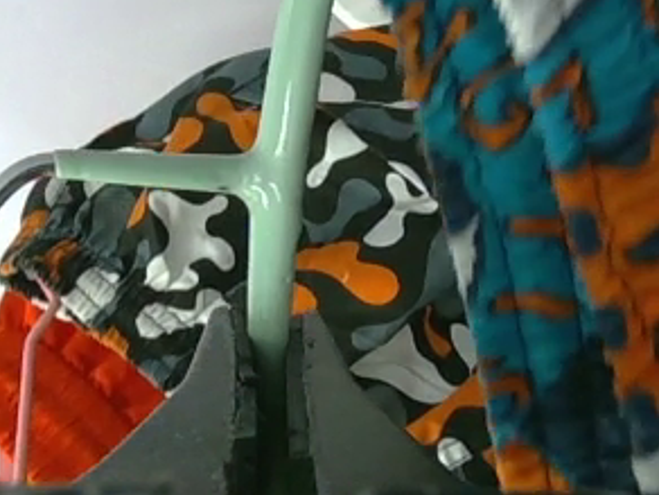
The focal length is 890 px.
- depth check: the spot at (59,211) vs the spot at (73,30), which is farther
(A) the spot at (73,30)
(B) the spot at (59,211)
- A
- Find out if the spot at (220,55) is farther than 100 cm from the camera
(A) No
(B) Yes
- A
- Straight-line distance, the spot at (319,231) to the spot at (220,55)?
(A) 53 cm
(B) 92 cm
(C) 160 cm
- A
